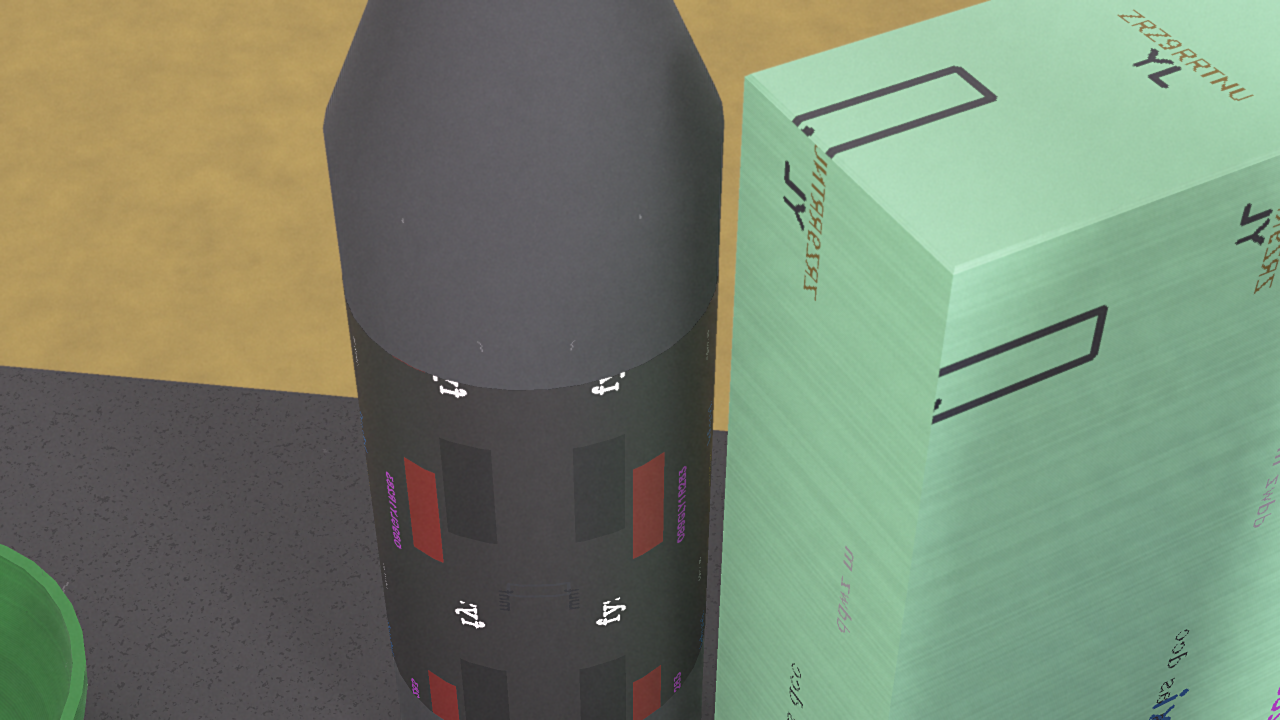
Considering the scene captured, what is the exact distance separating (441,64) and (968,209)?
0.095 metres

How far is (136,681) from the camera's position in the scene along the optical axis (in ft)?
1.611

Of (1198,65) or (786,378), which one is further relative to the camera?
(786,378)

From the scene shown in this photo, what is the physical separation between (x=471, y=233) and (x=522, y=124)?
2.2 cm

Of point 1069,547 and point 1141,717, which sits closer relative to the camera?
point 1069,547

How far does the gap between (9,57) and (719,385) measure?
3.520 feet

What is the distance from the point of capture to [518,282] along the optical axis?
0.336m

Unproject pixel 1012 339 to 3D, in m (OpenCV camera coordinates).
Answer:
(0.058, -0.003, 0.295)

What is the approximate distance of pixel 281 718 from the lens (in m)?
0.482

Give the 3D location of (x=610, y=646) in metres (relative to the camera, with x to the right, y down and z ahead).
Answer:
(-0.006, 0.062, 0.409)

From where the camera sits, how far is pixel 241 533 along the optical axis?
20.87 inches

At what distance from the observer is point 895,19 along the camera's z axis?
2.462 metres

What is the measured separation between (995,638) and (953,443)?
0.202 ft

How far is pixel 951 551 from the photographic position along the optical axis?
0.324m

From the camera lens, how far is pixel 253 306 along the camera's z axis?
202.7 centimetres

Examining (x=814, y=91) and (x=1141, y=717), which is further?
(x=1141, y=717)

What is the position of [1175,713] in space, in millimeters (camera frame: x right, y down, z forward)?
(116, 77, 410)

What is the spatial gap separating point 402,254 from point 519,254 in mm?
23

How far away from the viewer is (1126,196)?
291 mm

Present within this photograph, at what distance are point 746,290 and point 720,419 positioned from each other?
1.557m

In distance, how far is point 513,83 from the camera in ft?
1.053

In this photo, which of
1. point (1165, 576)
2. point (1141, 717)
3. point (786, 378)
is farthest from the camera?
point (1141, 717)

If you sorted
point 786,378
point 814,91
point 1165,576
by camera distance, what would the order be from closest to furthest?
point 814,91
point 786,378
point 1165,576
